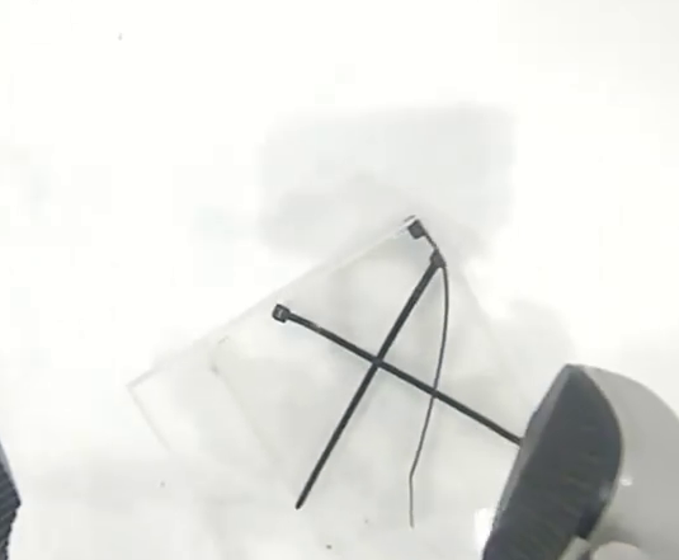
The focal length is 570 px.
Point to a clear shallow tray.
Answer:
[216, 385]

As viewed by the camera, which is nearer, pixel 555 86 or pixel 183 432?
pixel 555 86

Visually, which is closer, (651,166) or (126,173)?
(651,166)

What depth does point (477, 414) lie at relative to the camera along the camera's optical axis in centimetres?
17.0

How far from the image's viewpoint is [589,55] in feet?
0.513

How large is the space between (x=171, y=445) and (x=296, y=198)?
9.8 cm

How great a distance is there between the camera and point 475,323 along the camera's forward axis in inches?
6.62

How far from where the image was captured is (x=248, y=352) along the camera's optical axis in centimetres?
18.3

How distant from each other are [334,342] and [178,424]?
0.216ft

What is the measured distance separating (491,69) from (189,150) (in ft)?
0.288

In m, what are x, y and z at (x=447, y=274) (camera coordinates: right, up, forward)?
(0.029, 0.000, 0.168)

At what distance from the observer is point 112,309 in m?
0.191

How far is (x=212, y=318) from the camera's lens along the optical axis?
18.4 cm

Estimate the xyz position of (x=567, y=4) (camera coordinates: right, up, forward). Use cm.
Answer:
(5.2, 6.3, 15.6)

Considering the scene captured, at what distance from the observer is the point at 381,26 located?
0.165m

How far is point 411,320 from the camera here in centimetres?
17.1

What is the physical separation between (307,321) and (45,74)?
11.9 centimetres

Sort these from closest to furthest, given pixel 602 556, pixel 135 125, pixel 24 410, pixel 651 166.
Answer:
1. pixel 602 556
2. pixel 651 166
3. pixel 135 125
4. pixel 24 410
